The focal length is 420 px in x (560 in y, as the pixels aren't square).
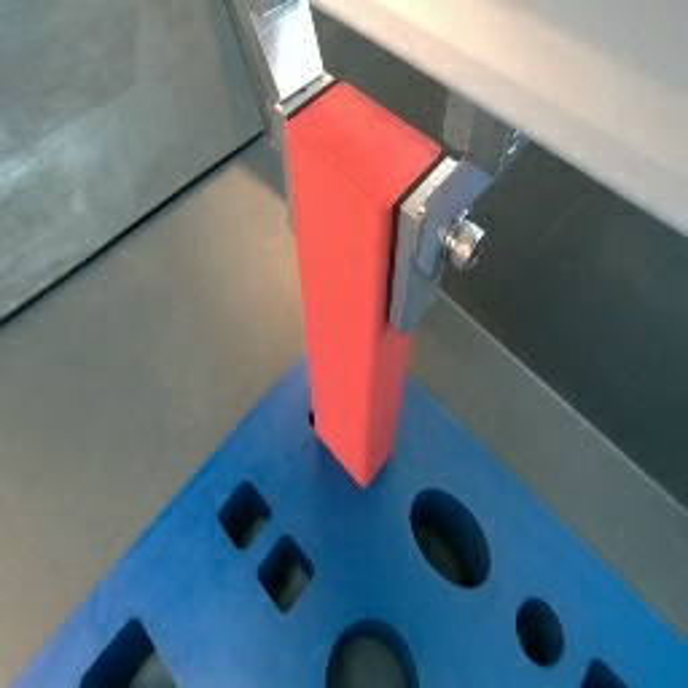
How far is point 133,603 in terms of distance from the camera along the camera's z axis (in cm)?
20.4

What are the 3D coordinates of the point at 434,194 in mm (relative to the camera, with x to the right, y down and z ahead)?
(25, -29, 108)

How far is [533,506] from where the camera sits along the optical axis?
22.2cm

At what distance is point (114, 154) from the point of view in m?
0.38

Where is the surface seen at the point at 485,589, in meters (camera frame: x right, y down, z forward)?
(0.073, 0.091, 0.205)

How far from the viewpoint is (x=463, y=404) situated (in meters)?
0.31

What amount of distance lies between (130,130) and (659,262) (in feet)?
1.38

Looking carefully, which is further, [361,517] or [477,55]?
[361,517]

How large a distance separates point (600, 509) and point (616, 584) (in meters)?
0.07

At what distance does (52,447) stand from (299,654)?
216 millimetres

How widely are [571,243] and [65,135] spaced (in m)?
0.41

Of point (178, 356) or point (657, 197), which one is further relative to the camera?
point (178, 356)

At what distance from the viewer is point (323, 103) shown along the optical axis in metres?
0.13

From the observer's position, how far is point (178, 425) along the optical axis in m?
0.30

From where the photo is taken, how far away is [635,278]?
9.82 inches

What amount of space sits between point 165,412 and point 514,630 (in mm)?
245

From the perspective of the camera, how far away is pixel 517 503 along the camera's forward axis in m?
0.22

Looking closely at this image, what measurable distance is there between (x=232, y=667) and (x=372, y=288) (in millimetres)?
152

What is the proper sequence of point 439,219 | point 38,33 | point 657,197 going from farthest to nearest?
point 38,33 > point 439,219 > point 657,197

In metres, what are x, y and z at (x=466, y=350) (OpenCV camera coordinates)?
(0.101, 0.004, 0.327)

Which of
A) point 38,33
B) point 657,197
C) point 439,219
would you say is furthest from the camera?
point 38,33

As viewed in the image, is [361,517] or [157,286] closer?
[361,517]

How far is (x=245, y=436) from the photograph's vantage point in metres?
0.24
